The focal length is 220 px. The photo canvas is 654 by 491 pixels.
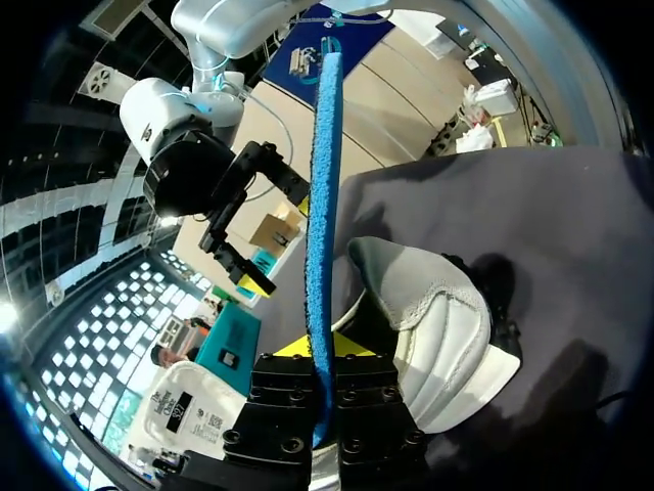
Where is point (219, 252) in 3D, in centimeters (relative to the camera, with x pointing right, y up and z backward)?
(-11.5, -0.2, -21.5)

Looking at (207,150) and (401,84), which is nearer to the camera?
(207,150)

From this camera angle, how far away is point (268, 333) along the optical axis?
57.0 cm

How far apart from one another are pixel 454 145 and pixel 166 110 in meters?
2.333

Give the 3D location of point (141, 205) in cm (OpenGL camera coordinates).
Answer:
(-592.0, 146.9, -496.8)

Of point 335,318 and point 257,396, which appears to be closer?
point 257,396

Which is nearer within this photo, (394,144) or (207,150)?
(207,150)

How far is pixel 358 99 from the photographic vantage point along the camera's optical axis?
1.753 meters

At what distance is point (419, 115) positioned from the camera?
6.109 feet

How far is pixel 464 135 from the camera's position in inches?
51.13

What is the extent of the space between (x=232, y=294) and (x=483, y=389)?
109.86 inches

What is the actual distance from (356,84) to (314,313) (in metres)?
2.351

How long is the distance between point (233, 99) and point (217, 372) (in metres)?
0.561

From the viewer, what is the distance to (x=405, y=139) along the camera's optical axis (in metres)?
1.971

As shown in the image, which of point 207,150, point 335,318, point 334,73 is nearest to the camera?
point 334,73

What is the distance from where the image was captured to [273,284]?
0.719ft

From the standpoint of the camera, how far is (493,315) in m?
0.121

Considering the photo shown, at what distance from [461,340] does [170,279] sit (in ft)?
25.838

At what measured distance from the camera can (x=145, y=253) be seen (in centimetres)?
591.4

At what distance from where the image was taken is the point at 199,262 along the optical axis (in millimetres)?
2331

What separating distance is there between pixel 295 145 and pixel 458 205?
1.934 meters

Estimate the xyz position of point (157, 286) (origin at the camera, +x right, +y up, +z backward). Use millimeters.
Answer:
(-5541, -1197, -5507)

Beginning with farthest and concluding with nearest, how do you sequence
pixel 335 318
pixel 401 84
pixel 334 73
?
1. pixel 401 84
2. pixel 335 318
3. pixel 334 73
